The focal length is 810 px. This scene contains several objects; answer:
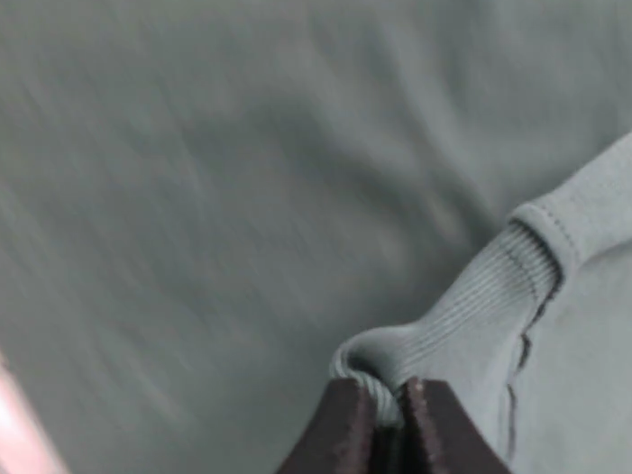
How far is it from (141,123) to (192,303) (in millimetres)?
58

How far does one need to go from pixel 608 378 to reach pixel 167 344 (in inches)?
5.70

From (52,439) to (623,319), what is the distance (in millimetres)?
187

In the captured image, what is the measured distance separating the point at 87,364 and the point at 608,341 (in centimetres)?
16.8

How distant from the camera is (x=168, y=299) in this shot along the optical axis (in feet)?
0.850

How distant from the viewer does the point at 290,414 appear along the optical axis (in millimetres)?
258

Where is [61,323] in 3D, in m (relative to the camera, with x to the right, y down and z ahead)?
(-0.078, 0.027, 0.258)

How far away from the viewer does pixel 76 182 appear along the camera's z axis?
0.848ft

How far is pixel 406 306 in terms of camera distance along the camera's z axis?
0.852 ft

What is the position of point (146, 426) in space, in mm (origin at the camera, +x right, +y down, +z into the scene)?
(-52, 59, 257)

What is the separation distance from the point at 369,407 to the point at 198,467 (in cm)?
16.8

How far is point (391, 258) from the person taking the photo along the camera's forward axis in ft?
0.854

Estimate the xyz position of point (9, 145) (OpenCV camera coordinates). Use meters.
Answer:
(-0.094, -0.028, 0.258)

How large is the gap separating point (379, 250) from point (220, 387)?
66mm

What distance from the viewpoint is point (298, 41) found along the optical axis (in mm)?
257

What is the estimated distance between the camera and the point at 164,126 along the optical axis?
0.258m

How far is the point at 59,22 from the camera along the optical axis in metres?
0.256

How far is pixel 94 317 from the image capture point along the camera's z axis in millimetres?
258
